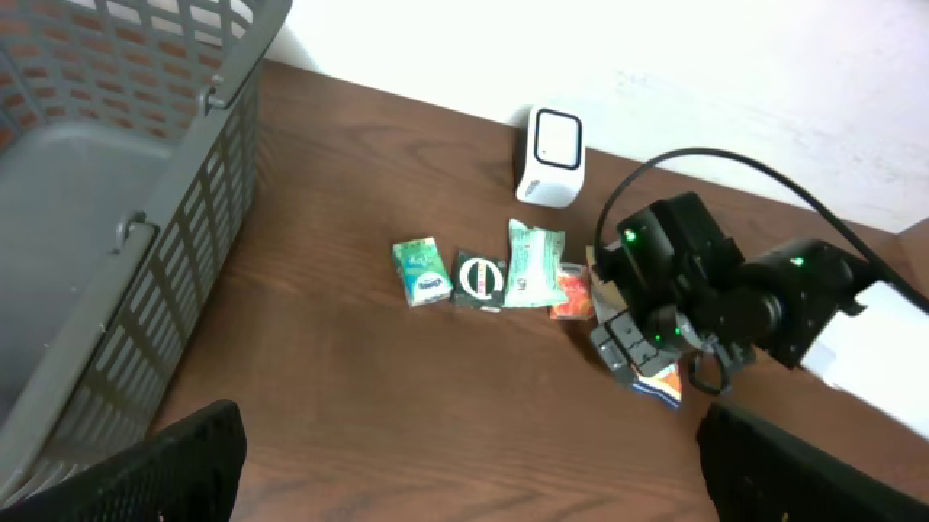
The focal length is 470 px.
### Is the basket seen at column 131, row 71 down or up from the teal packet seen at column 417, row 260, going by the image?
up

### Would the teal packet be too wide to fit between fingers spread 7.2 cm apart?
no

### To bring the teal packet to the basket seen at column 131, row 71, should the robot move it toward the left or the right side of the image?
left

